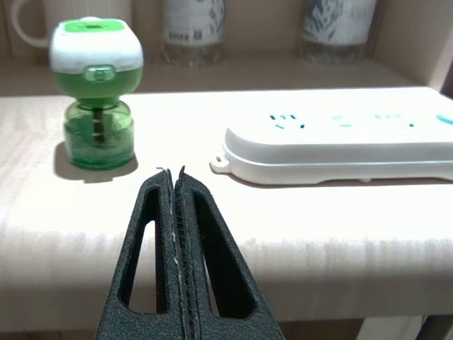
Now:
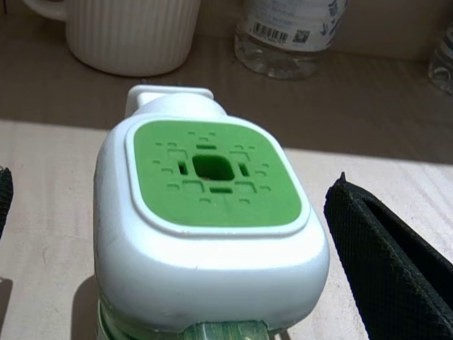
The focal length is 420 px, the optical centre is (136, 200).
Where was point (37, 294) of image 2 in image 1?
[36, 147]
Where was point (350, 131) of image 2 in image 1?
[236, 82]
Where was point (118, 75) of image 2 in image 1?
hidden
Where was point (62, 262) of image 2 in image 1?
[49, 137]
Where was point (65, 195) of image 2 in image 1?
[51, 117]
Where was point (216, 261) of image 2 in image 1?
[89, 41]
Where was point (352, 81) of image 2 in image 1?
[245, 63]
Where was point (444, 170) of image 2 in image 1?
[295, 91]
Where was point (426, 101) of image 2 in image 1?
[296, 66]
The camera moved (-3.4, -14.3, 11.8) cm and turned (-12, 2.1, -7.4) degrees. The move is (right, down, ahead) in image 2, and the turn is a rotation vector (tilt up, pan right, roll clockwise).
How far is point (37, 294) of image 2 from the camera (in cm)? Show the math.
In image 1: (36, 147)
Lens distortion: small
Corrected for the turn = (36, 147) rotated by (12, -2.1, 7.4) degrees = (28, 38)
Shift in y = 38 - 294 = -256 px
Pixels from centre = 38 - 200 = -162 px
Depth = (focal length * move down - pixels from centre * move ahead) / shift = (420 * (-14.3) - (-162) * 11.8) / (-256) = (-6006 - (-1911.6)) / (-256) = -4094.4 / (-256) = 16.0 cm
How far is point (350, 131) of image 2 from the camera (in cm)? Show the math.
In image 1: (236, 82)
Lens distortion: small
Corrected for the turn = (236, 82) rotated by (12, -2.1, 7.4) degrees = (249, -4)
Shift in y = -4 - 131 = -135 px
Pixels from centre = -4 - 200 = -204 px
Depth = (focal length * move down - pixels from centre * move ahead) / shift = (420 * (-14.3) - (-204) * 11.8) / (-135) = (-6006 - (-2407.2)) / (-135) = -3598.8 / (-135) = 26.7 cm
